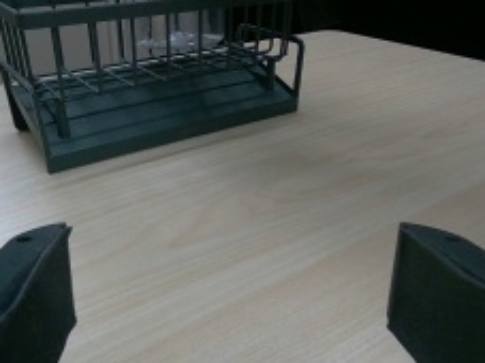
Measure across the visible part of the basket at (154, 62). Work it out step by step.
True size ≈ 10.7 cm
Edge pixels: (141, 0), (162, 143)
Apparent size = sqrt((162 - 141)^2 + (143 - 0)^2) = 145 px
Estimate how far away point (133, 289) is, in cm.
23.1
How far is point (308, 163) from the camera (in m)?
0.350
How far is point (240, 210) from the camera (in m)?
0.294
